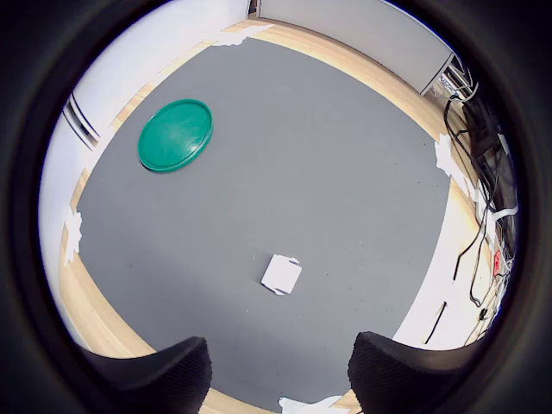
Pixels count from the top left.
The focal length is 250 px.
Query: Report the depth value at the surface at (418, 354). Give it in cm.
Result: about 4.3 cm
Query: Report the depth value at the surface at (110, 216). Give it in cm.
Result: about 18.8 cm
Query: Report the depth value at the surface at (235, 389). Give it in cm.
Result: about 16.2 cm
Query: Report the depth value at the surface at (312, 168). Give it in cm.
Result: about 21.2 cm
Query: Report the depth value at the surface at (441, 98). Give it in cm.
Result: about 27.6 cm
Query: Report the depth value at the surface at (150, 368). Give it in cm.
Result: about 3.7 cm
